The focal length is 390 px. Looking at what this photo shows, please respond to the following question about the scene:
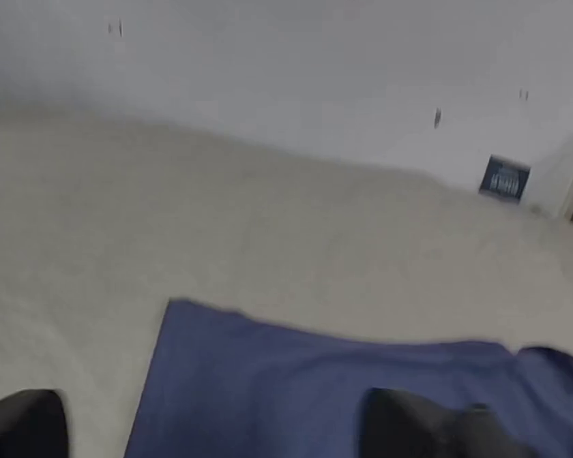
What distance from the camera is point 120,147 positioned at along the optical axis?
81.1cm

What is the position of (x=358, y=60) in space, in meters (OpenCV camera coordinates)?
(0.214, -0.462, 1.009)

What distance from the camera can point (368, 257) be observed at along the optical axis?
0.65 metres

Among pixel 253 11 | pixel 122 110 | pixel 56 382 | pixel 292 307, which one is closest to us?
pixel 56 382

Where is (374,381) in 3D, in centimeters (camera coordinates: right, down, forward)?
(10.6, 17.3, 42.0)

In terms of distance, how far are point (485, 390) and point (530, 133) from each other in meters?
1.00

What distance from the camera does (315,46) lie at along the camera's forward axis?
0.99 metres

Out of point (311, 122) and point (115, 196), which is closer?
point (115, 196)

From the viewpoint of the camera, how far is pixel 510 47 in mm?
970

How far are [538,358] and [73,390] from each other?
1.977 feet

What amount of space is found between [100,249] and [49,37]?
0.91 metres

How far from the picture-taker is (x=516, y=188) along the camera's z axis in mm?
1184

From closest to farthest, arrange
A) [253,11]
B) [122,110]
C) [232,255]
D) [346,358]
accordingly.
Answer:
[346,358], [232,255], [253,11], [122,110]

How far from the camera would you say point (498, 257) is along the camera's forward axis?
76.0cm

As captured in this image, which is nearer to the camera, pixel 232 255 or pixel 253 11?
pixel 232 255

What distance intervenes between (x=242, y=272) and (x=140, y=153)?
445mm

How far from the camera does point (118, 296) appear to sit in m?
0.43

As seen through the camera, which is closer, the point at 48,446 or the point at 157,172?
the point at 48,446

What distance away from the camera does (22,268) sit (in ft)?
1.37

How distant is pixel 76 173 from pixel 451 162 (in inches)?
41.37

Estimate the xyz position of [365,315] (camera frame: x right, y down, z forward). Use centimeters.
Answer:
(11.1, 11.8, 51.9)

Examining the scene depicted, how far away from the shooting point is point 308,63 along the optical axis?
101.3 cm

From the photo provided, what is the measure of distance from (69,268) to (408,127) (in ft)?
3.23
